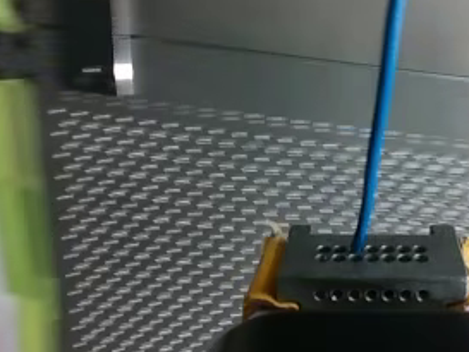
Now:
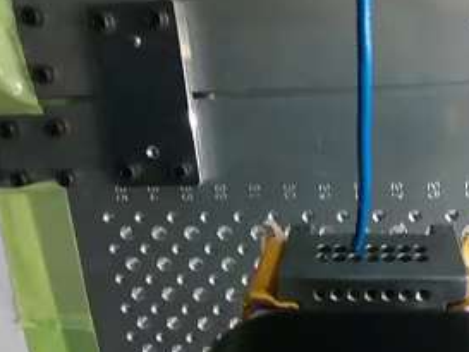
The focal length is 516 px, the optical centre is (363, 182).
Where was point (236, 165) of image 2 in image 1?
[145, 85]
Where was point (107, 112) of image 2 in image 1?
[61, 38]
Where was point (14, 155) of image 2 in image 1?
out of view
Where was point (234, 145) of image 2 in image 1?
[146, 71]
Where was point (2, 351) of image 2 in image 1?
out of view
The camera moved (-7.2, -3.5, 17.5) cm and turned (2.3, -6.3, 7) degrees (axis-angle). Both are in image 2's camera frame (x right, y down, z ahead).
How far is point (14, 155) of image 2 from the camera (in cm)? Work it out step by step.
Match in image 1: out of view, so can't triangulate
Depth by eye ≈ 30.2 cm
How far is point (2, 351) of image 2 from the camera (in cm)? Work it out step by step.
Match in image 1: out of view, so can't triangulate
Depth by eye ≈ 34.5 cm
